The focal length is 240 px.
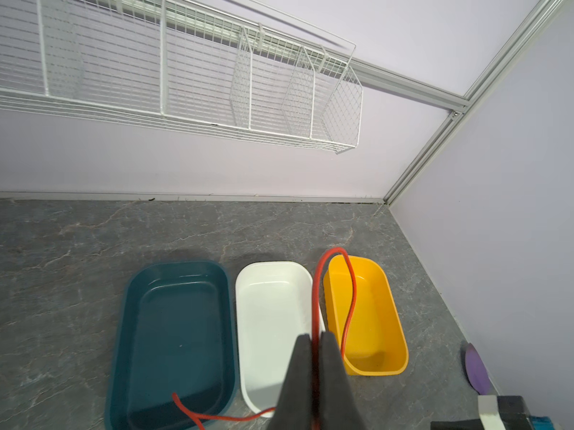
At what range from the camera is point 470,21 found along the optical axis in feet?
1.619

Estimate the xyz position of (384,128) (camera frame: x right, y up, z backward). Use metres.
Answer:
(0.288, 0.237, -0.681)

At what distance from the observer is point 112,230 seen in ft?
1.782

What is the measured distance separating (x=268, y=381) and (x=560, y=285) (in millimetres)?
677

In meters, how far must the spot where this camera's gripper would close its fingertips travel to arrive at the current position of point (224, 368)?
0.416

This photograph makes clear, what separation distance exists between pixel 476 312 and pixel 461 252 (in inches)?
6.52

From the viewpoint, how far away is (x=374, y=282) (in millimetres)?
622

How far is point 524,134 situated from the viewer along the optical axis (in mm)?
550

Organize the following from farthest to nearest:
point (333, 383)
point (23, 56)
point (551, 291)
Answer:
1. point (551, 291)
2. point (23, 56)
3. point (333, 383)

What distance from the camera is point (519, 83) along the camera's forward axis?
556mm

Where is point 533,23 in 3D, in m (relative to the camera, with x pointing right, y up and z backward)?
(0.585, 0.426, -0.510)

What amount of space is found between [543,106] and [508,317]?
19.90 inches

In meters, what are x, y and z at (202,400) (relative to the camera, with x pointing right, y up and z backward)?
(-0.134, -0.281, -0.411)

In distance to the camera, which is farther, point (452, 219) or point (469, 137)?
point (452, 219)

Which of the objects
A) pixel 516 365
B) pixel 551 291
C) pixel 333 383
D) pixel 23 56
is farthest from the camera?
pixel 516 365

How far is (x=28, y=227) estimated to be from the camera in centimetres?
50.4

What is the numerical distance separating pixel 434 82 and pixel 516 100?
0.696 feet

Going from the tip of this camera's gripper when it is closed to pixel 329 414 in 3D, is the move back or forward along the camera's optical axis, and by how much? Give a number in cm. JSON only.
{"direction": "back", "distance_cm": 3.5}

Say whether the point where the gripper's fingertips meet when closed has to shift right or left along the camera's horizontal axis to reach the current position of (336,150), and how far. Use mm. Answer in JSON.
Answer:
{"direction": "right", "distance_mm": 101}

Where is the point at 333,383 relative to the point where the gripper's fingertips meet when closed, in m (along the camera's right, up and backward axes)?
(0.005, 0.005, 0.026)

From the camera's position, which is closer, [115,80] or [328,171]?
[115,80]

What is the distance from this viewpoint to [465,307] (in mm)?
693

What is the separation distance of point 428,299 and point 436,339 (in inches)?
4.32

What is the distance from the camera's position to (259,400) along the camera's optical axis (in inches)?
16.85

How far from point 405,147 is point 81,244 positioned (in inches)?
34.23

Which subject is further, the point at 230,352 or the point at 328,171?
the point at 328,171

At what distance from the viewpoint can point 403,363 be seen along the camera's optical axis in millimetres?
475
